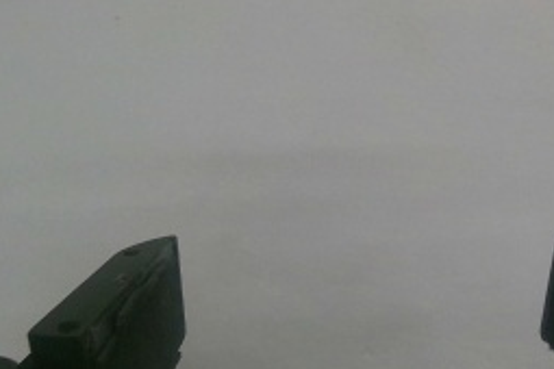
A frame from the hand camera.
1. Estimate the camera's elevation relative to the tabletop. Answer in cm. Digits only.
12.2
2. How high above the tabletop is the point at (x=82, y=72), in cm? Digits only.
0.0
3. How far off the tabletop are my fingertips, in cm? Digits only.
2.4
